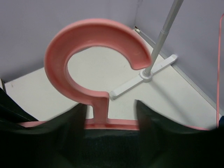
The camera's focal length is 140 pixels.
How big is the gap between the gripper tips and the hook at [98, 33]?
approx. 94mm

